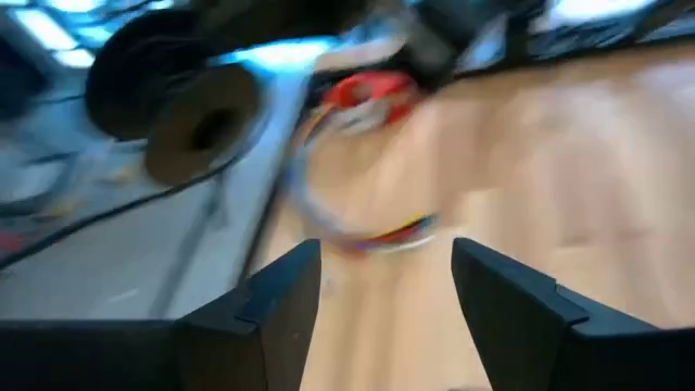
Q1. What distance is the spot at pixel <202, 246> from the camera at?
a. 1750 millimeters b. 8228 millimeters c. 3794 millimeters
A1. a

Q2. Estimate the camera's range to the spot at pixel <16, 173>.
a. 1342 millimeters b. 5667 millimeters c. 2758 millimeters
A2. c

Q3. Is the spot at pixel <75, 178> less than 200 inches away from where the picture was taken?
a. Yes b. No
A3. a

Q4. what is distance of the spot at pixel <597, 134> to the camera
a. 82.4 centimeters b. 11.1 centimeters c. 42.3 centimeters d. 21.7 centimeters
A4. c

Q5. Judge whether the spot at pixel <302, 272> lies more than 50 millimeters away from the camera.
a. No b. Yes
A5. b

